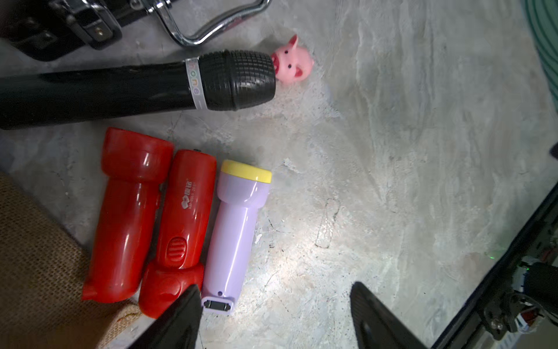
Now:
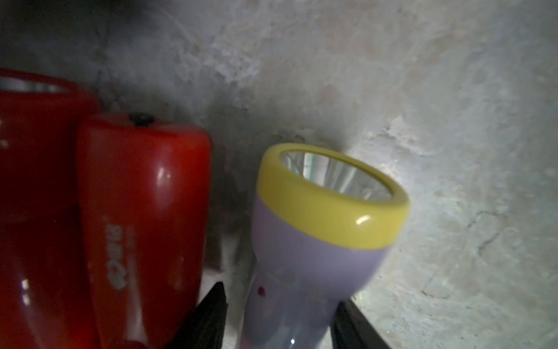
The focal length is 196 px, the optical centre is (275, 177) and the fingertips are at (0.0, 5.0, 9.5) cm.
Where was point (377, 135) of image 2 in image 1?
[280, 165]
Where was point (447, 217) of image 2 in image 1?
[316, 201]
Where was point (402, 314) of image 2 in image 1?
[309, 260]
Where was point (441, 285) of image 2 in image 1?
[323, 239]
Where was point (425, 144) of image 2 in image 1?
[299, 169]
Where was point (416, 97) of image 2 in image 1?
[292, 151]
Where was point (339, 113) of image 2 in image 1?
[265, 156]
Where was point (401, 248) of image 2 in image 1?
[300, 218]
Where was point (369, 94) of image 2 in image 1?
[275, 150]
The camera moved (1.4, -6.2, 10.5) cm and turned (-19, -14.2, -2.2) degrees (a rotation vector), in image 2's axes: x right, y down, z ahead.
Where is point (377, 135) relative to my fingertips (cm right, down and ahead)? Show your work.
Match in image 1: (280, 165)
Lens distortion: small
With the camera's turn undone = (280, 165) rotated by (19, 14.2, 2.2) degrees = (335, 95)
Parallax in x = 335 - 377 = -42 px
Pixels from centre = 335 - 275 = 60 px
Depth = (focal length * move right - pixels from centre * move ahead) / parallax = (196 * 1.4 - 60 * 10.5) / (-42) = (274.4 - 630) / (-42) = -355.6 / (-42) = 8.5 cm
Right of the camera = (x - centre x) * depth / focal length = (377 - 275) * 8.5 / 196 = 4.4 cm
Down from the camera = (y - centre y) * depth / focal length = (135 - 177) * 8.5 / 196 = -1.8 cm
From the fingertips = (right, down, depth) - fingertips = (4.4, -1.8, 8.5) - (0.0, 5.0, 9.5) = (4.4, -6.8, -1.0) cm
Would the fingertips close on that exact spot? no
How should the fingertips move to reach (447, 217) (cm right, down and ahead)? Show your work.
Match in image 1: (316, 201)
Lens distortion: small
With the camera's turn undone = (316, 201) rotated by (19, 14.2, 2.2) degrees = (372, 137)
Parallax in y = 137 - 217 = -80 px
Pixels from centre = 137 - 177 = -40 px
Depth = (focal length * move down - pixels from centre * move ahead) / parallax = (196 * (-6.2) - (-40) * 10.5) / (-80) = (-1215.2 - (-420)) / (-80) = -795.2 / (-80) = 9.9 cm
Right of the camera = (x - centre x) * depth / focal length = (447 - 275) * 9.9 / 196 = 8.7 cm
Down from the camera = (y - centre y) * depth / focal length = (217 - 177) * 9.9 / 196 = 2.0 cm
From the fingertips = (right, down, depth) - fingertips = (8.7, 2.0, 9.9) - (0.0, 5.0, 9.5) = (8.7, -3.0, 0.4) cm
Would the fingertips close on that exact spot? no
